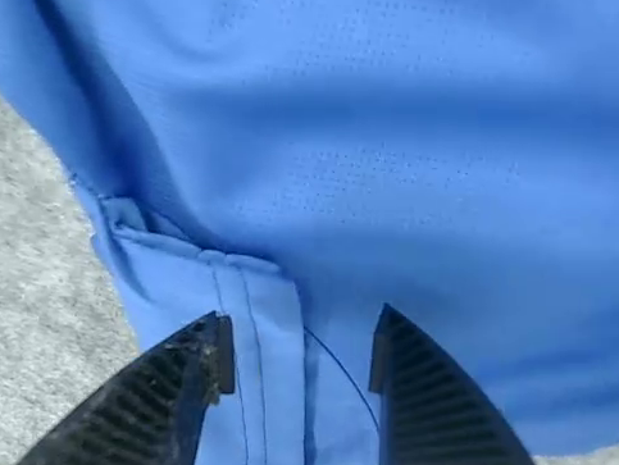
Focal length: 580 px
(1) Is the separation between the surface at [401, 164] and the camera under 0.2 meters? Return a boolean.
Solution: true
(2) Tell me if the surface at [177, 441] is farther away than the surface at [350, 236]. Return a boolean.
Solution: false
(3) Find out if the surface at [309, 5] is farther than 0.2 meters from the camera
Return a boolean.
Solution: false
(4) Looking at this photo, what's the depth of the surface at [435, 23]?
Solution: 0.115 meters
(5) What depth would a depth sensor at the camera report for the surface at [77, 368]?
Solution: 0.185 meters
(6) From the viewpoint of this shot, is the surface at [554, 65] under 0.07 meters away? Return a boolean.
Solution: false
